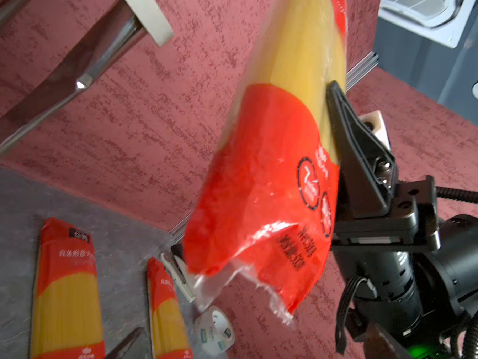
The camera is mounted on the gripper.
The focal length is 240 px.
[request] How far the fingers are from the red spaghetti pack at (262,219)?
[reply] 0.049 meters
